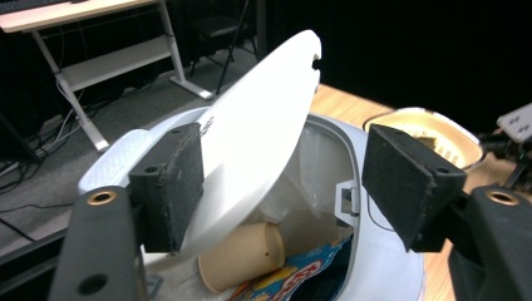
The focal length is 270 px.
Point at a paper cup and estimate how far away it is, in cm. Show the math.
Position in the image: (246, 256)
Edges: (200, 271), (282, 238)
Size in pixels = sqrt((282 - 200)^2 + (271 - 238)^2) = 88 px
True size: about 9.7 cm
Distance = focal length * true size / size in pixels = 270 * 9.7 / 88 = 29.8 cm
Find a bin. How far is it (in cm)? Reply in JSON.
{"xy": [325, 208], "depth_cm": 26.8}
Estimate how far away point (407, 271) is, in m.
0.136
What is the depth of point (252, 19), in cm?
242.7
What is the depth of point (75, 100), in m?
1.705
